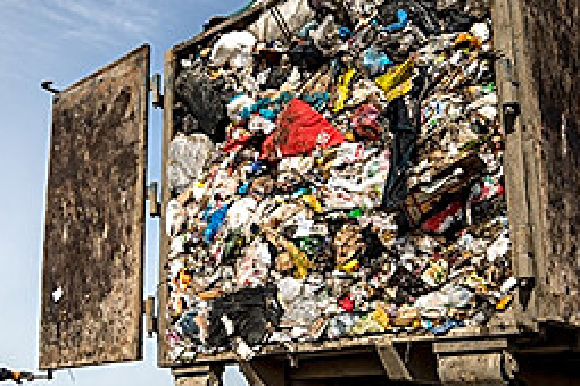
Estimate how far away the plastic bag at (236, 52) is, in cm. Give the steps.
Edges: (211, 49), (254, 49)
Physical size ≈ 25.9 cm
Size in the image = 254 − 211 = 43 px
Focal length ≈ 750 px
Distance = focal length × physical size ÷ size in the image = 750 × 25.9 ÷ 43 = 451.7 cm
